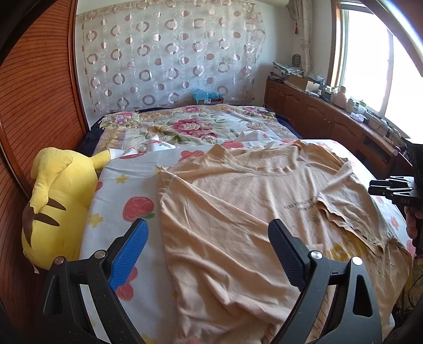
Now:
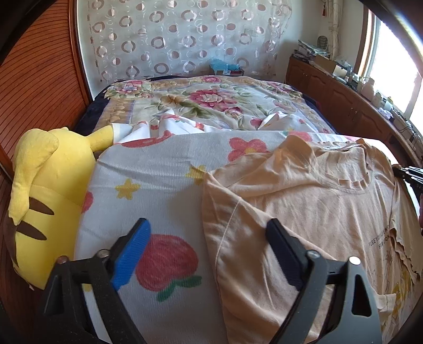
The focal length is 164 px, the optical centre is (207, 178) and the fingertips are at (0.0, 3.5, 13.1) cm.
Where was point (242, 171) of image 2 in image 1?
[182, 166]
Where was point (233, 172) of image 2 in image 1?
[177, 167]
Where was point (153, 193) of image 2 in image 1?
[135, 179]
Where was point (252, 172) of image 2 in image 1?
[186, 165]
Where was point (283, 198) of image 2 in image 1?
[205, 177]
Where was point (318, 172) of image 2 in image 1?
[236, 164]
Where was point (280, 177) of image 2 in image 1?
[201, 165]
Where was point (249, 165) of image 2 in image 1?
[187, 162]
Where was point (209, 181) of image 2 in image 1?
[163, 171]
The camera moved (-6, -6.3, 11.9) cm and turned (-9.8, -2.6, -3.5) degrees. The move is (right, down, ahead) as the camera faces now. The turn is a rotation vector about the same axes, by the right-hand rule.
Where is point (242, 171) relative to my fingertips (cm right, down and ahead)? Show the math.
In image 1: (182, 166)
Lens distortion: small
Corrected for the turn = (182, 166) rotated by (9.8, 2.6, 3.5) degrees = (191, 136)
Parallax in x = 191 - 242 = -51 px
Pixels from centre = 191 - 207 = -16 px
Depth = (focal length × move right - pixels from centre × move ahead) / parallax = (164 × (-6) - (-16) × 11.9) / (-51) = (-984 - (-190.4)) / (-51) = -793.6 / (-51) = 15.6 cm
Right of the camera = (x - centre x) × depth / focal length = (242 - 207) × 15.6 / 164 = 3.3 cm
Down from the camera = (y - centre y) × depth / focal length = (171 - 178) × 15.6 / 164 = -0.7 cm
Offset = (right, down, depth) - fingertips = (3.3, -0.7, 15.6) - (0.0, 3.5, 13.1) = (3.3, -4.2, 2.5) cm
Between the fingers? no
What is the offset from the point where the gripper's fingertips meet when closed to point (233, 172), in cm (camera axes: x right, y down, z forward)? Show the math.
In image 1: (177, 167)
Lens distortion: small
Corrected for the turn = (177, 167) rotated by (9.8, 2.6, 3.5) degrees = (186, 137)
Parallax in x = 186 - 233 = -47 px
Pixels from centre = 186 - 207 = -21 px
Depth = (focal length × move right - pixels from centre × move ahead) / parallax = (164 × (-6) - (-21) × 11.9) / (-47) = (-984 - (-249.9)) / (-47) = -734.1 / (-47) = 15.6 cm
Right of the camera = (x - centre x) × depth / focal length = (233 - 207) × 15.6 / 164 = 2.5 cm
Down from the camera = (y - centre y) × depth / focal length = (172 - 178) × 15.6 / 164 = -0.6 cm
Offset = (right, down, depth) - fingertips = (2.5, -0.6, 15.6) - (0.0, 3.5, 13.1) = (2.5, -4.1, 2.5) cm
Between the fingers? no
